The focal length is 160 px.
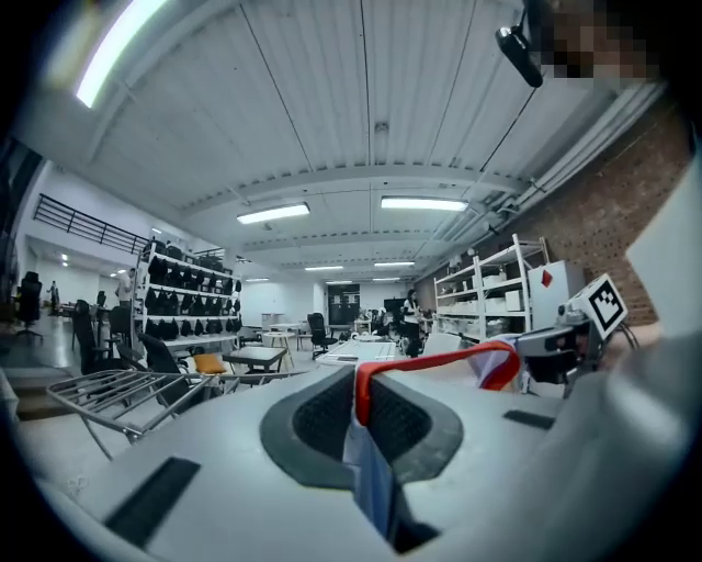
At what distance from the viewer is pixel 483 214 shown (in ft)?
7.354

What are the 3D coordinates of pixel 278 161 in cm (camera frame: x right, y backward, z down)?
(-93.4, -165.8, -148.2)

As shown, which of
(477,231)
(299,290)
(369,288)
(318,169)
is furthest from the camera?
(369,288)

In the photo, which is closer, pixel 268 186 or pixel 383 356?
pixel 383 356

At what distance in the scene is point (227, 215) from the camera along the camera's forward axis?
2575mm

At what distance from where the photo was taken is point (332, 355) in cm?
139.2

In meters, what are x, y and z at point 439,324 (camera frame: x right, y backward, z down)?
(2.350, -4.201, 1.160)

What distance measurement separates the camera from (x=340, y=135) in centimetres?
139.4

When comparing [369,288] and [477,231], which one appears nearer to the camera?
[477,231]

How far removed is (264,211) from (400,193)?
6.783 feet

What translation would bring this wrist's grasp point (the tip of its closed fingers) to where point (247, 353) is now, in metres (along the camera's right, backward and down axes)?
(-1.312, -1.612, 0.822)

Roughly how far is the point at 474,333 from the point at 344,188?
3.377m

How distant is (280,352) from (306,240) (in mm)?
2791

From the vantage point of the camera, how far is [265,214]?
215.6 cm

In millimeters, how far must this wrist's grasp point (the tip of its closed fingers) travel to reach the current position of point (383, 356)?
1386

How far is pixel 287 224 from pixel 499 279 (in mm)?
4004

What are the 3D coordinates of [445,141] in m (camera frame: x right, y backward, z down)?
(1.019, -1.359, -1.575)

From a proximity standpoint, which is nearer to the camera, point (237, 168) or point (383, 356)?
point (383, 356)

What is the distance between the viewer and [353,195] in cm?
244.2

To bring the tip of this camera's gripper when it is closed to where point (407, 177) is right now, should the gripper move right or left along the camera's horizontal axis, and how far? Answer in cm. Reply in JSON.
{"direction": "right", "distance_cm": 64.5}

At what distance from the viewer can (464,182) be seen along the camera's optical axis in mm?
1737

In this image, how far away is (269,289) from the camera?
5031mm

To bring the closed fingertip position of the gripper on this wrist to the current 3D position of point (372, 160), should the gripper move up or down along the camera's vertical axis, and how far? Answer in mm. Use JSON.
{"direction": "up", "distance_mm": 1535}

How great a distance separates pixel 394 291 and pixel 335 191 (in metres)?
4.103

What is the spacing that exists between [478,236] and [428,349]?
9.771 feet

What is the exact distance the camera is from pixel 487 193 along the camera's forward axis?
6.884ft

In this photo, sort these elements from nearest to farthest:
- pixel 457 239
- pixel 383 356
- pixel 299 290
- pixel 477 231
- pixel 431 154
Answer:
1. pixel 383 356
2. pixel 431 154
3. pixel 477 231
4. pixel 457 239
5. pixel 299 290
